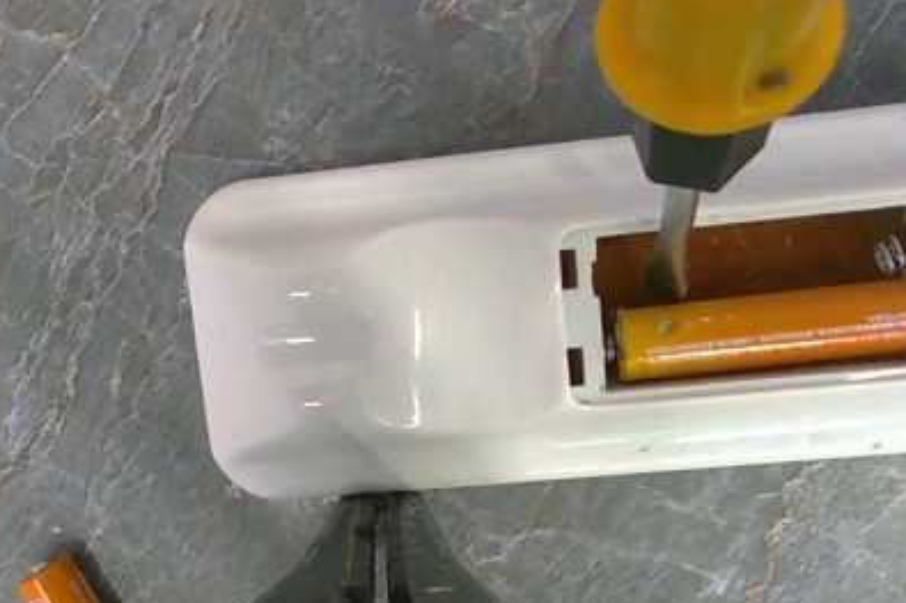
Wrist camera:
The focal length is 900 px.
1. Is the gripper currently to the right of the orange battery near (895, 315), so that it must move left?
No.
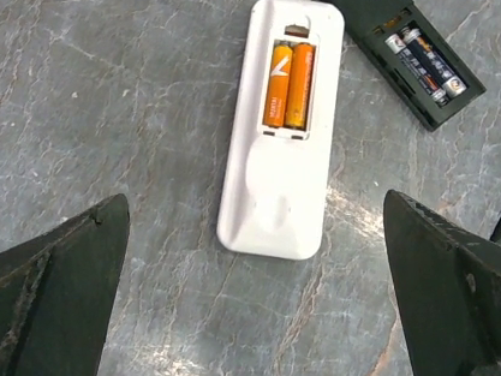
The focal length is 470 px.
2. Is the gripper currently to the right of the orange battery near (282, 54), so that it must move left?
No.
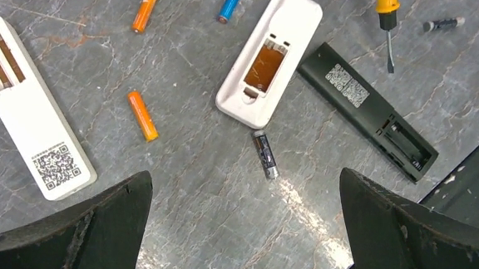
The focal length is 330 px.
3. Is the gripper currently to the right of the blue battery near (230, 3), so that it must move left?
Yes.
